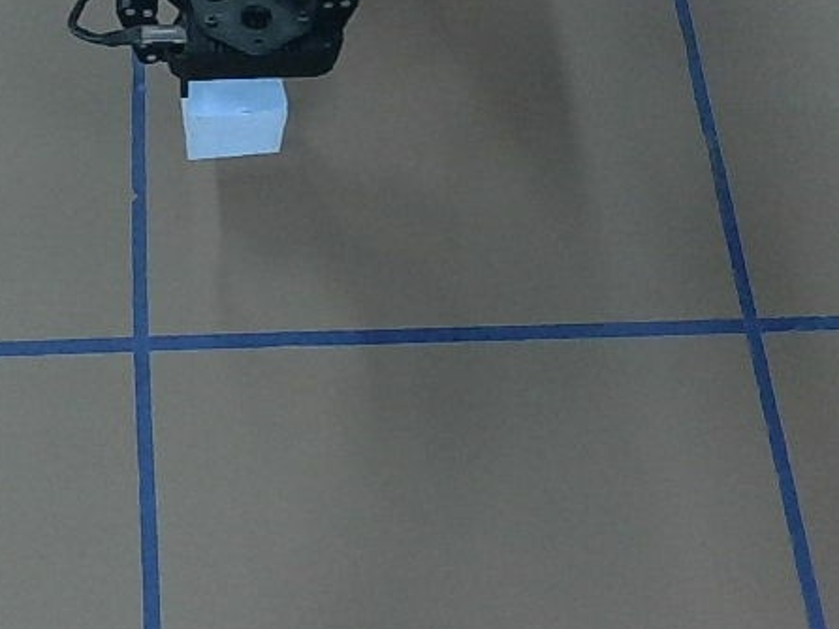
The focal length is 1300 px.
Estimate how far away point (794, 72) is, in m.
0.940
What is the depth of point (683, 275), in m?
0.874
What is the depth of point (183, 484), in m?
0.796
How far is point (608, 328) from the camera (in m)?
0.850
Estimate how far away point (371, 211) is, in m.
0.877
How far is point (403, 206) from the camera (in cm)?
88.1
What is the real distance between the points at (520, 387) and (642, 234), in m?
0.142
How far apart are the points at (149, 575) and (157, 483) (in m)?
0.055
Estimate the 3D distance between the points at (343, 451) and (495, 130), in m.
0.256
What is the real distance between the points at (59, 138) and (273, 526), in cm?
29.6
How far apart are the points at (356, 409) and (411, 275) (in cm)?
9.9
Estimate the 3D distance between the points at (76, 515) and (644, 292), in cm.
39.8
